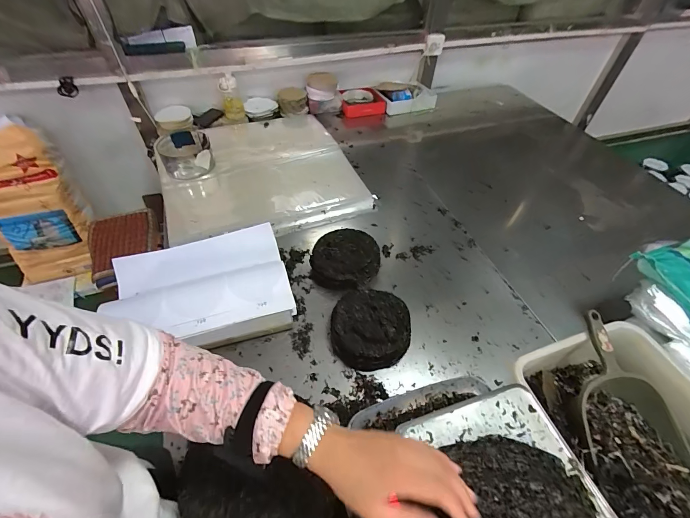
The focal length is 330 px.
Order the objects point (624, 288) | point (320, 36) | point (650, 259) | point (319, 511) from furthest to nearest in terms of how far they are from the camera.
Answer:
point (320, 36), point (624, 288), point (650, 259), point (319, 511)

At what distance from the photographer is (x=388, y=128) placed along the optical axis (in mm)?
1834

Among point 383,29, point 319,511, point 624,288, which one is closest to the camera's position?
point 319,511

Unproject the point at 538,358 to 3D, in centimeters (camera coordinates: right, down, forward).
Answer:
(36.6, 18.8, 62.2)

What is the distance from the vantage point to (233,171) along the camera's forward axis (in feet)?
4.16

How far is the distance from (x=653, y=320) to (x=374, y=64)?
1.57 m

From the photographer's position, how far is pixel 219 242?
42.37 inches

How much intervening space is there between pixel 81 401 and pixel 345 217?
3.305 ft

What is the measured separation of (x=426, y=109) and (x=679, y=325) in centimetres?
149.3

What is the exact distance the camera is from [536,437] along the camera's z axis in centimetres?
48.7

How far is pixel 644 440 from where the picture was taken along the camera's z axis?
2.035ft

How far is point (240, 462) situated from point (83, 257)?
1628 mm

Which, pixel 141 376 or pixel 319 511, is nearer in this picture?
pixel 141 376

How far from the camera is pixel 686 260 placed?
30.84 inches

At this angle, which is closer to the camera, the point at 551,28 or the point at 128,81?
the point at 128,81

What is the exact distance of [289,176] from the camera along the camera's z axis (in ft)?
4.17

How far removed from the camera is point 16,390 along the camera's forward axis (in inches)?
8.30

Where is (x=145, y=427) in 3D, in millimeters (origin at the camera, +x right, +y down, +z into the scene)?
(-210, 177, 346)

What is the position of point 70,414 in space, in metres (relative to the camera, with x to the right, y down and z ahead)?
(-0.209, 0.118, 0.250)

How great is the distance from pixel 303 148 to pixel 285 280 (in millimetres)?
747

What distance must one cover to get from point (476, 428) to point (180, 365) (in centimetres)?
42.2

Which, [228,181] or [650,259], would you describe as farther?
[228,181]

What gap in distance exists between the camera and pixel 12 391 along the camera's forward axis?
209 mm
